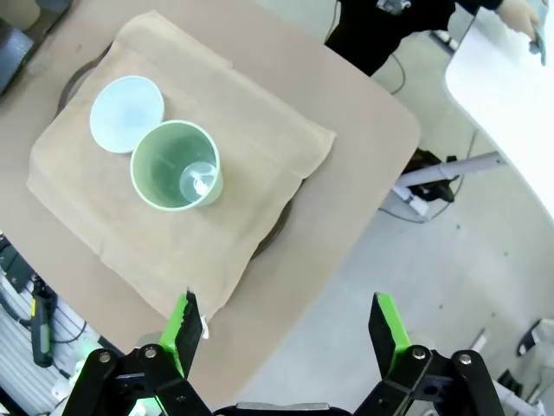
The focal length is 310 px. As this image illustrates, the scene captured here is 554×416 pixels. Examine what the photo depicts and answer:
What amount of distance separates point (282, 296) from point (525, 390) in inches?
88.32

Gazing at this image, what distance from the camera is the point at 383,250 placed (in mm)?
1350

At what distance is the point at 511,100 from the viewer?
1.600 ft

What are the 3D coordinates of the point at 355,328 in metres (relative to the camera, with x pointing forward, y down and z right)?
(1.339, 0.516, 0.337)

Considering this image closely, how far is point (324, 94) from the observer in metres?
0.46

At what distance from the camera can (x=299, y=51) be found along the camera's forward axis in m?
0.46

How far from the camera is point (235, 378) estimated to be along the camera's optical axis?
443 mm

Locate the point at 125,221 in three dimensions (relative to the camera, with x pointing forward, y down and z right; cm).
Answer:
(42.0, 0.9, -22.6)

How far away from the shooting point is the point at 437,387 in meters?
0.08

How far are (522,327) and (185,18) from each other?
7.056ft

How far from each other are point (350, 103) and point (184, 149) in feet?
0.87

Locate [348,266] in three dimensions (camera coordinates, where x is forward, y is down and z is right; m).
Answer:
(1.337, 0.224, 0.293)

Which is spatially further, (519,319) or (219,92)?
(519,319)

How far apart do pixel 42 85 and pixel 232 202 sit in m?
0.43

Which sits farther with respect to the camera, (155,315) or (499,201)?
(499,201)

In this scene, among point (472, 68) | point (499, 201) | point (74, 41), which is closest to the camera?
point (74, 41)

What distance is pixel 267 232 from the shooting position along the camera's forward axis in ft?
1.40

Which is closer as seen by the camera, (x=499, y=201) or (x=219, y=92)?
(x=219, y=92)

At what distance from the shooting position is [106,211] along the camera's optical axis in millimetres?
417

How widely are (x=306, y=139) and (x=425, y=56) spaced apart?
1406mm

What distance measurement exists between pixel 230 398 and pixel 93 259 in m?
0.31

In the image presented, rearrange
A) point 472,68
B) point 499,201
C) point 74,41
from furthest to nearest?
point 499,201, point 472,68, point 74,41

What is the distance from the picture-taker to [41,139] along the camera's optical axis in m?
0.39
